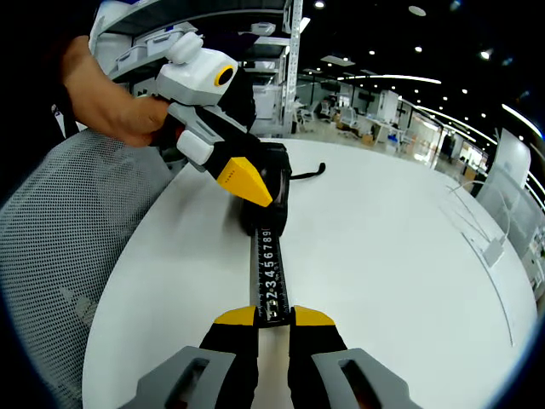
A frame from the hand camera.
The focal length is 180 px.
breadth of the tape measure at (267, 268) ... 2.5 cm.
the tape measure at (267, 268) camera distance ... 14.2 cm.
